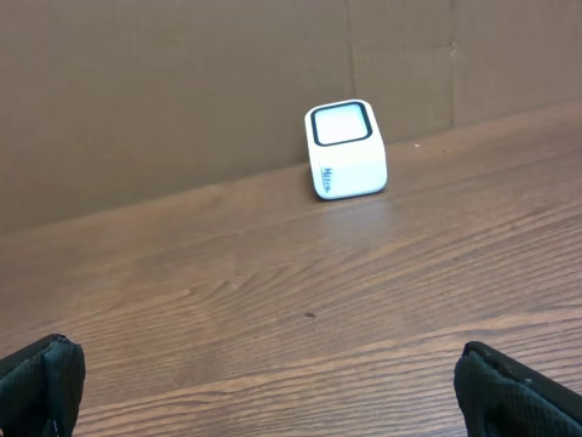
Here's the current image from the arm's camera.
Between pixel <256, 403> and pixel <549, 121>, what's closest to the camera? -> pixel <256, 403>
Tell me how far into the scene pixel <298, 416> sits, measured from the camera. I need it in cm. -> approximately 26.3cm
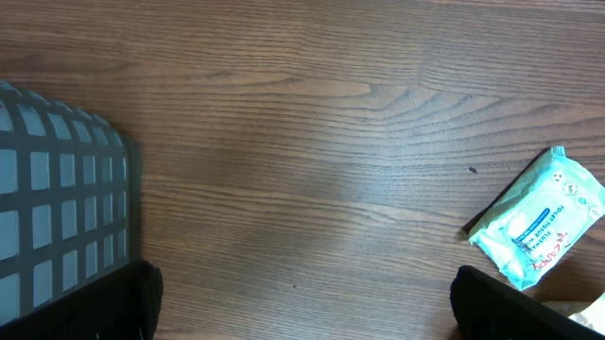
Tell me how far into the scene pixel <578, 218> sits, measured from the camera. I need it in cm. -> approximately 27.9cm
